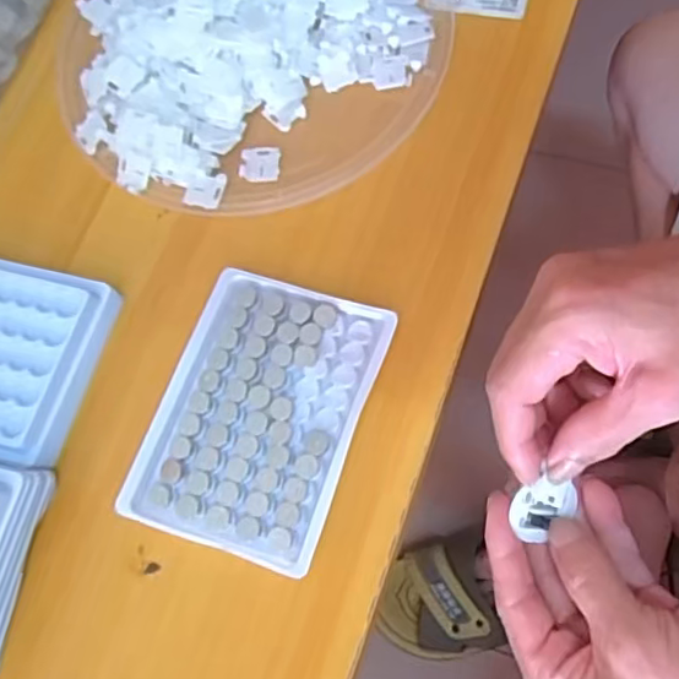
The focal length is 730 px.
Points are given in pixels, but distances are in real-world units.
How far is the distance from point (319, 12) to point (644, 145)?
294 mm

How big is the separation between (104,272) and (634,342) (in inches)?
10.61

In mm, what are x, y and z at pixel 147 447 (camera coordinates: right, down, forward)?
(-88, 51, 358)

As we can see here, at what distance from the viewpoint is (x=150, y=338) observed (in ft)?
1.265

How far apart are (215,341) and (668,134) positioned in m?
0.394

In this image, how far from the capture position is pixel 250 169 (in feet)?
1.312

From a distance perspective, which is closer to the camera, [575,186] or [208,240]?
[208,240]

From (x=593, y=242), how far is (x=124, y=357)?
27.11 inches

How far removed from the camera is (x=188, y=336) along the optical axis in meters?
0.384

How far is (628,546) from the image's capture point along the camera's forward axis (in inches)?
12.23

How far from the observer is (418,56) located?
40.2 centimetres

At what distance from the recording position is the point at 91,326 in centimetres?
37.6

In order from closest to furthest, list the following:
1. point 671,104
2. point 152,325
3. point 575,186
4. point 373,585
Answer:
point 373,585, point 152,325, point 671,104, point 575,186

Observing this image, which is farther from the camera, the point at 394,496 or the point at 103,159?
the point at 103,159

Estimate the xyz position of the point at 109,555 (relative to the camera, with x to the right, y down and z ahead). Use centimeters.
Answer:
(-10.3, 9.9, 35.0)

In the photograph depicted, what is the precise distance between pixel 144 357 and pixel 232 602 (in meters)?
0.128

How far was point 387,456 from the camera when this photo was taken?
0.341 metres

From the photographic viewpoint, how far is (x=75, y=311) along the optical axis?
0.374 m

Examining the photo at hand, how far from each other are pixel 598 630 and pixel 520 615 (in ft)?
0.113

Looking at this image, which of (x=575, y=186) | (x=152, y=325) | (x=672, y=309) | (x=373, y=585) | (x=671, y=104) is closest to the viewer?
(x=672, y=309)

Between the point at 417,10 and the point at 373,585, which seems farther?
the point at 417,10

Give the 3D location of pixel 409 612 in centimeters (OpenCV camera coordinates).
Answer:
(7.5, 28.3, 74.9)

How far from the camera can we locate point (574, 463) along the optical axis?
292 millimetres
